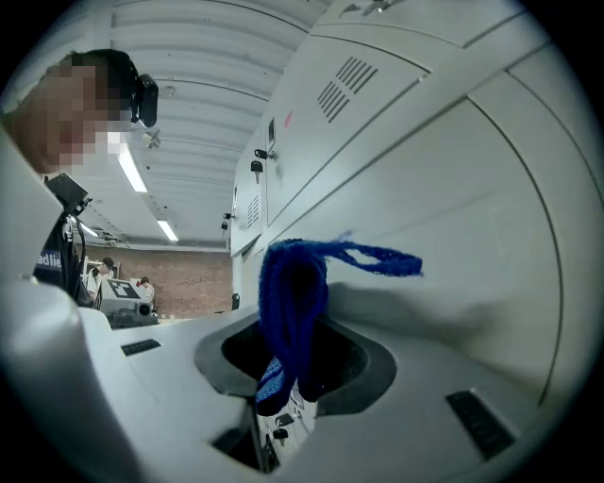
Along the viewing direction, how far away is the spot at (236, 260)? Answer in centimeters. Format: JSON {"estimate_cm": 419.8}
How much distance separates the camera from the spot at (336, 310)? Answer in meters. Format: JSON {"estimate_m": 0.109}
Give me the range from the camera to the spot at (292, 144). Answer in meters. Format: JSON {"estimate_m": 0.183}
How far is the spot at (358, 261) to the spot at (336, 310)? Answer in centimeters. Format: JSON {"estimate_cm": 4.6}
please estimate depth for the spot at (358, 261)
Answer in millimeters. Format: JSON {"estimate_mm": 101}
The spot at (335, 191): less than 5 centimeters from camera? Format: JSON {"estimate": false}
